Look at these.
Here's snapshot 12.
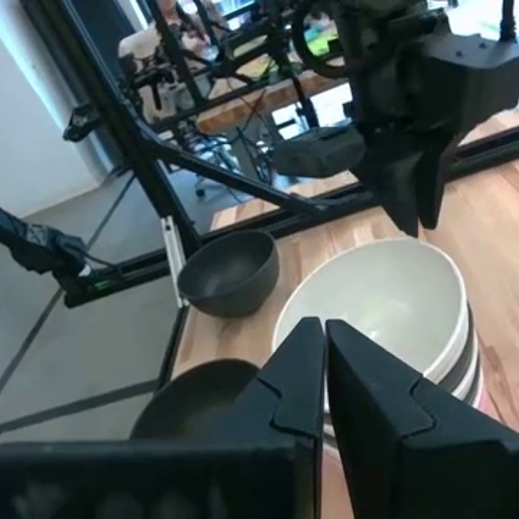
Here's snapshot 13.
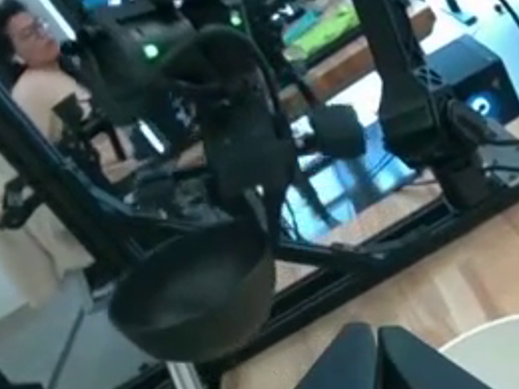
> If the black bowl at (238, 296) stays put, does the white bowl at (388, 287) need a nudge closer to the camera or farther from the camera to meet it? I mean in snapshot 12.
farther
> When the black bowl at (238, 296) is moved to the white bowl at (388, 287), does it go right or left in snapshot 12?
right
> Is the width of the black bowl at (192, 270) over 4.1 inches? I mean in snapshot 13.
yes
